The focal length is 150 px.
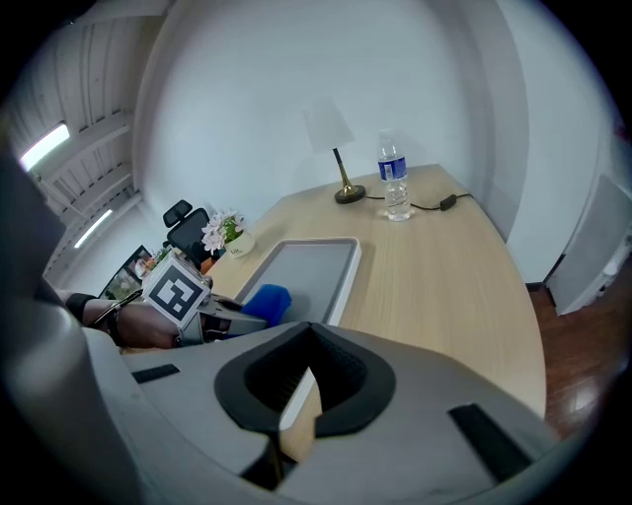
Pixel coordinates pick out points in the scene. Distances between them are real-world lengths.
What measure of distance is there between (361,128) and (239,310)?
2.875 ft

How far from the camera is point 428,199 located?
383mm

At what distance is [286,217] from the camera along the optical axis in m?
0.711

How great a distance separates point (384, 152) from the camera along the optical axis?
10.98 inches

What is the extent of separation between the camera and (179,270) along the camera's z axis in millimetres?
144

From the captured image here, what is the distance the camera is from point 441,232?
277 millimetres

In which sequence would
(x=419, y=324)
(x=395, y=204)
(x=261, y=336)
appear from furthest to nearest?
(x=395, y=204) > (x=419, y=324) > (x=261, y=336)

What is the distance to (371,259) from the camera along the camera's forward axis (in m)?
0.310

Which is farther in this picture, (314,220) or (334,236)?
(314,220)

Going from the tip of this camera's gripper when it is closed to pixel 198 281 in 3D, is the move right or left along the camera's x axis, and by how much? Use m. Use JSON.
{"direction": "left", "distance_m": 0.136}

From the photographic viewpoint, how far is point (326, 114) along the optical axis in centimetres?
38.3

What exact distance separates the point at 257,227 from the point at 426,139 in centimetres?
96.8

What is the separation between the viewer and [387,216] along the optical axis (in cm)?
40.3

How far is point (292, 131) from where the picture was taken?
720mm

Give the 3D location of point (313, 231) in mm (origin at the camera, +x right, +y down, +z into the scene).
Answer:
(1, -65, 505)

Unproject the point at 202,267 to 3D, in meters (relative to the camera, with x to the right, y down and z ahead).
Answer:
(-1.215, 0.193, 1.418)

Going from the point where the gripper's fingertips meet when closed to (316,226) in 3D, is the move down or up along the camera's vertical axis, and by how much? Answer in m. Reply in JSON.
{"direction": "up", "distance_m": 0.138}

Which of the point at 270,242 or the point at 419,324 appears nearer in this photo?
the point at 419,324

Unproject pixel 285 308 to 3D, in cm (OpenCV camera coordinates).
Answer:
(-4.9, 10.4, 25.5)

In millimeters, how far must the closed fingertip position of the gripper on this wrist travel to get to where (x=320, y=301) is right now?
167

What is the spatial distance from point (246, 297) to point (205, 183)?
1550mm

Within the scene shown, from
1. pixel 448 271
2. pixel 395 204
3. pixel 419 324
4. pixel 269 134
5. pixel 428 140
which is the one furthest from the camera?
pixel 269 134

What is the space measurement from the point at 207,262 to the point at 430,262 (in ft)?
6.033

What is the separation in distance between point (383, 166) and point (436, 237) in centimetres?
19.9

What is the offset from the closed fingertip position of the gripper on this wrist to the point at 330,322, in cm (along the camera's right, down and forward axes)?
(3.3, 5.8, 11.0)

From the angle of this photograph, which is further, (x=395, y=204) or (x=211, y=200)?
(x=211, y=200)

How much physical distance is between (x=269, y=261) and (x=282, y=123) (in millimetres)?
817
